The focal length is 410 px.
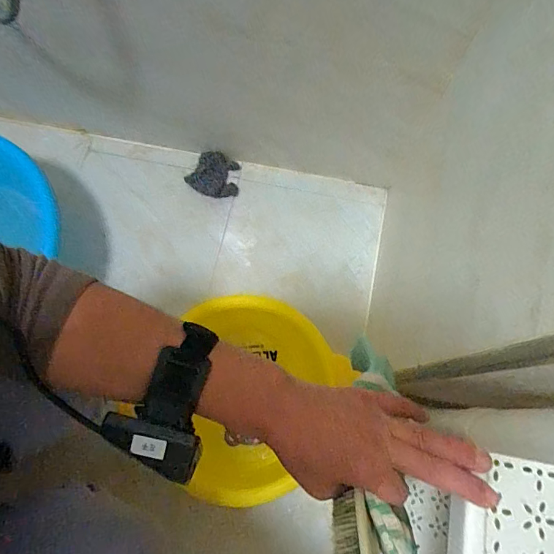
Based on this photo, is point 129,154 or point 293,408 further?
point 129,154

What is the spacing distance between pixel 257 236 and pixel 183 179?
0.18 meters

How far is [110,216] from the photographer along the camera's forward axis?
30.11 inches

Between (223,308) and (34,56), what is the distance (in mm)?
495

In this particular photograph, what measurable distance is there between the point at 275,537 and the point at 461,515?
396mm

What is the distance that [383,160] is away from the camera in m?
0.75

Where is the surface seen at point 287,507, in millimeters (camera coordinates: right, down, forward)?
(15, 334, 607)

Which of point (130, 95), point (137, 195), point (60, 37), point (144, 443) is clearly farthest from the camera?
point (137, 195)

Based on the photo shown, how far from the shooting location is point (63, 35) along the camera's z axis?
581 mm

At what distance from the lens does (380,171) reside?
76.9cm

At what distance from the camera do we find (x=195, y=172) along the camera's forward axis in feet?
2.54

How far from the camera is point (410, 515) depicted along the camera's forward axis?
23.47 inches

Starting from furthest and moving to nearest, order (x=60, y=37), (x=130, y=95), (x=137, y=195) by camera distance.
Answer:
(x=137, y=195), (x=130, y=95), (x=60, y=37)

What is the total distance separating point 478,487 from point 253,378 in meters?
0.17

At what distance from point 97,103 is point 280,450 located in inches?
27.17

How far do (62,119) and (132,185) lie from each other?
0.18 meters

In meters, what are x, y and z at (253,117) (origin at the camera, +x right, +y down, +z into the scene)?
(-0.039, -0.264, 0.680)

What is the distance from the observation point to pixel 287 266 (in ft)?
2.42

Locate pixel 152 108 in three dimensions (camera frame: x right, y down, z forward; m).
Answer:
(-0.216, -0.294, 0.714)

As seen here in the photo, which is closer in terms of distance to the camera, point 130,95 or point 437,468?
point 437,468

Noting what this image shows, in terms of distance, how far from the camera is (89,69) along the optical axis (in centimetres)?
65.1

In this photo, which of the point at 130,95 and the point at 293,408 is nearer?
the point at 293,408

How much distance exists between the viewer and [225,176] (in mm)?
778
